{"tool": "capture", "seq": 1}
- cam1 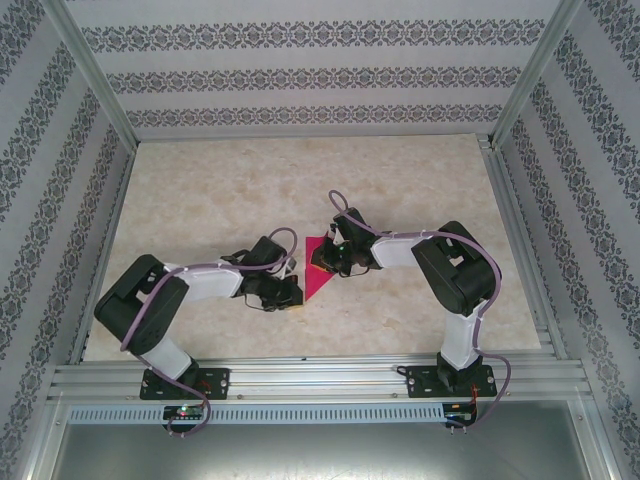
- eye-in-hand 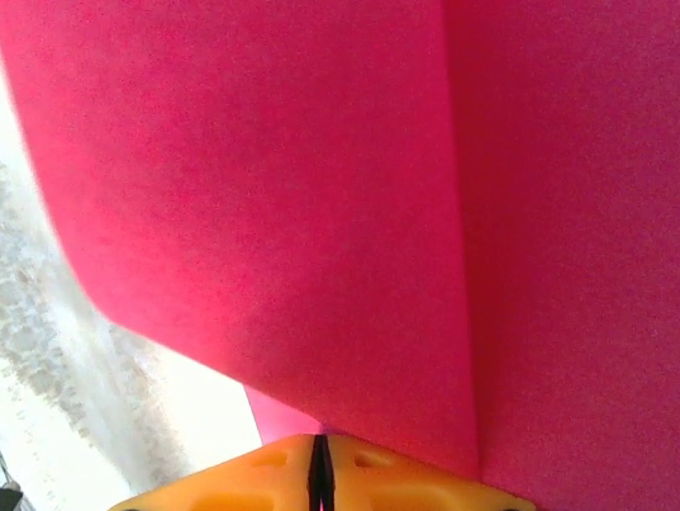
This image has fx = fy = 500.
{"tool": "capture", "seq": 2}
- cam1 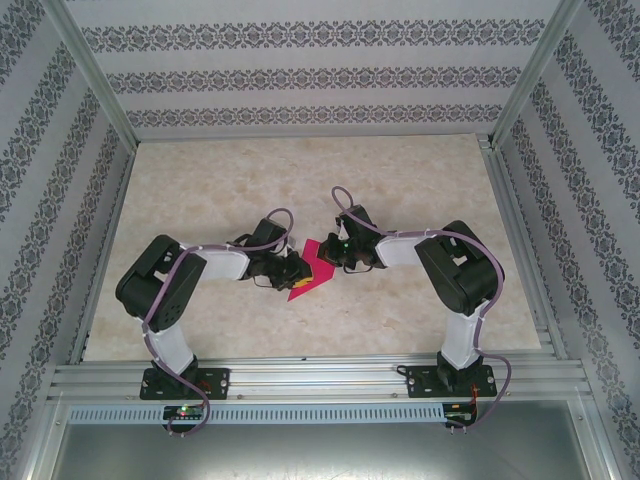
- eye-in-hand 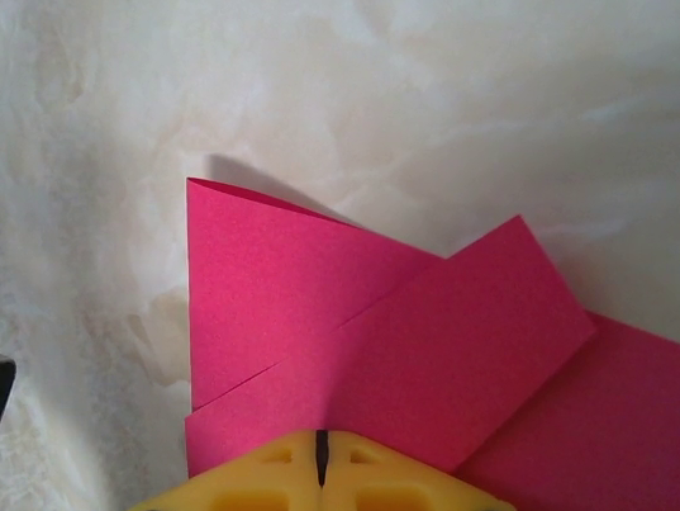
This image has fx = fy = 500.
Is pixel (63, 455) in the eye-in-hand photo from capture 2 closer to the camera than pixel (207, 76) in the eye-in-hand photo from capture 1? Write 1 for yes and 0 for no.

0

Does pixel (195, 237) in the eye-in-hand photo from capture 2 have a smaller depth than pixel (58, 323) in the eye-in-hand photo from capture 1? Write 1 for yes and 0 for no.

1

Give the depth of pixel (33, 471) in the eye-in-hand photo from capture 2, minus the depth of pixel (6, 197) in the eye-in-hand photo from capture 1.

6.3 cm

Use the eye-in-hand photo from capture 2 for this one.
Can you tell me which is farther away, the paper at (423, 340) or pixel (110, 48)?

Pixel (110, 48)

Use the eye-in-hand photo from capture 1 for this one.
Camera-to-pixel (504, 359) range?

6.3 cm

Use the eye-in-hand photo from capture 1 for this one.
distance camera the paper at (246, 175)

8.4 cm

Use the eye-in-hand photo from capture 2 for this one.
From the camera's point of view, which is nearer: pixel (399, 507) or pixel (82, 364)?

Pixel (399, 507)

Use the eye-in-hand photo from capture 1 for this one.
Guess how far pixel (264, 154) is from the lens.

8.0 cm

